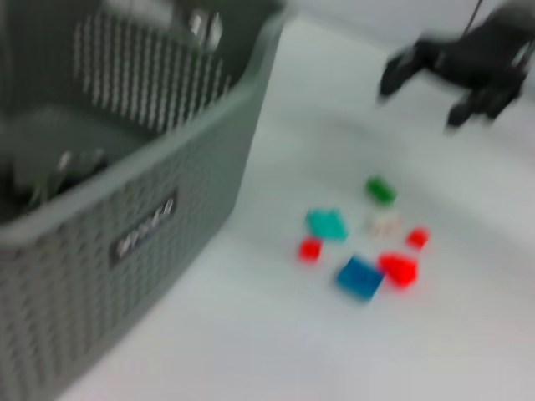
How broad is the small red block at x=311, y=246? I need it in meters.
0.017
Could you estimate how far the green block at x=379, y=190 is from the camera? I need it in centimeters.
51.5
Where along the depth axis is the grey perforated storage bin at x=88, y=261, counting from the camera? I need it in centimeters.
24.2
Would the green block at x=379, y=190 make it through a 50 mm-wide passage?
yes
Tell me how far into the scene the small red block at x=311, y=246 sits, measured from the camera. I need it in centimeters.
42.8
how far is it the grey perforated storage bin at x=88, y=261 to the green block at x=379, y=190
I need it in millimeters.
341
